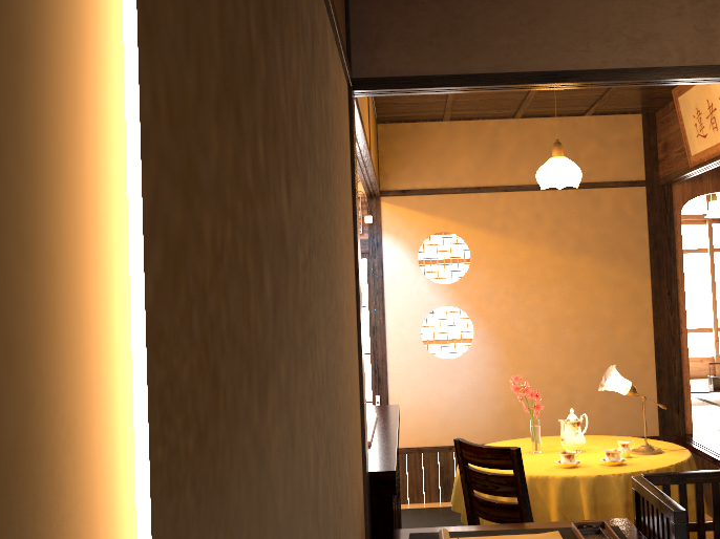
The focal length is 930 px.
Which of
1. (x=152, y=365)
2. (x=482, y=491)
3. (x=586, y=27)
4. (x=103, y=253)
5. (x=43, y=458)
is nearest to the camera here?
(x=43, y=458)

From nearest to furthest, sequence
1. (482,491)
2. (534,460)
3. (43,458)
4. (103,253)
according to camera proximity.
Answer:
1. (43,458)
2. (103,253)
3. (482,491)
4. (534,460)

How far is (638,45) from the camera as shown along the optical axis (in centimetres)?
352

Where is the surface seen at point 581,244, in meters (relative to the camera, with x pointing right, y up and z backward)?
(1.78, 0.20, -7.36)

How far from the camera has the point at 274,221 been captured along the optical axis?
1.34 m

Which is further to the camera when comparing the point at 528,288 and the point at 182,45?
the point at 528,288

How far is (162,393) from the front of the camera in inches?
27.7

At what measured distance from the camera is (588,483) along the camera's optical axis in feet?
15.3

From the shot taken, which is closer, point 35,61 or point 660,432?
point 35,61

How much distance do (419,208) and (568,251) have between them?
1.25 metres

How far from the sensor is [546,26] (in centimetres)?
354

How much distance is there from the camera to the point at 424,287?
7415 mm

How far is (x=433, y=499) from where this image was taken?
7.36 m

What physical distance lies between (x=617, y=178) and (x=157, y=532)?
7.10m

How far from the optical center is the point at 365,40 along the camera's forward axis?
358 centimetres

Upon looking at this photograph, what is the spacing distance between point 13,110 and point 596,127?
23.6 ft

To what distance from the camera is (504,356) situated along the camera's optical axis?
7.37m

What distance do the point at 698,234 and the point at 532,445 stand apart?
11457mm

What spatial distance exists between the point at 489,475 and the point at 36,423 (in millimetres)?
3761

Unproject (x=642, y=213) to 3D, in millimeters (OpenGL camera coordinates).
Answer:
(2277, 451, -7345)

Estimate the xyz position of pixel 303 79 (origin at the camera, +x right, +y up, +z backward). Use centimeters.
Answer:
(-11, 38, -185)

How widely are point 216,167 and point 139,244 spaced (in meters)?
2.82

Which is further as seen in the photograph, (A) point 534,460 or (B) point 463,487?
(A) point 534,460
